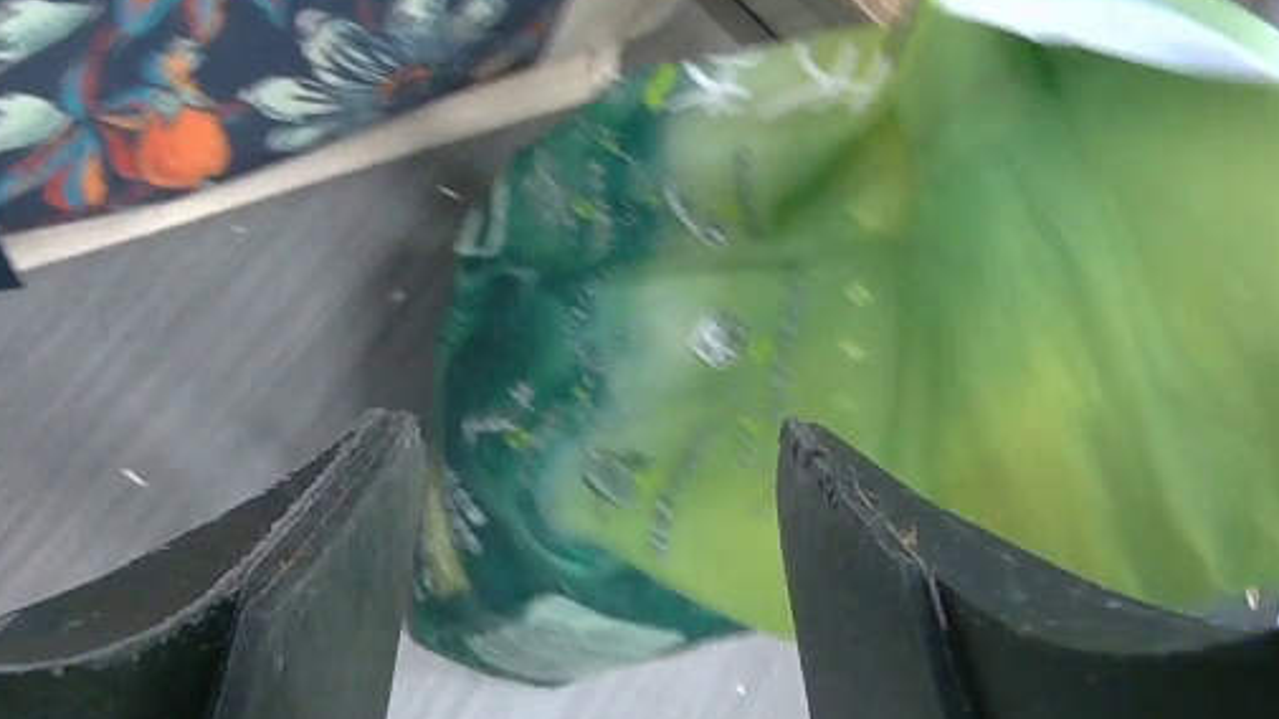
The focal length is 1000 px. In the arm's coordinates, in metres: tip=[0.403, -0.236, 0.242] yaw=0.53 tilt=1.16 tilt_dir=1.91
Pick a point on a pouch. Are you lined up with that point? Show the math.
Pouch: at (869, 335)
Going straight down, the gripper lands at: (343, 502)
Error right in the image ≈ 0.078 m
Error up in the image ≈ 0.028 m
Image right, in the arm's axes = (cos(yaw), sin(yaw)) = (cos(0.53), sin(0.53)) = (0.863, 0.506)
Image up, in the arm's axes = (-sin(yaw), cos(yaw)) = (-0.506, 0.863)
Move = error right × image right + error up × image up = 0.078 × (0.863, 0.506) + 0.028 × (-0.506, 0.863) = (0.053, 0.064) m
Target = tip + move = (0.403, -0.236) + (0.053, 0.064) = (0.456, -0.172) m
Distance to move = √(0.053² + 0.064²) = 0.083 m
Lined up (within 0.02 m)? 0.083 ≥ 0.02, so no
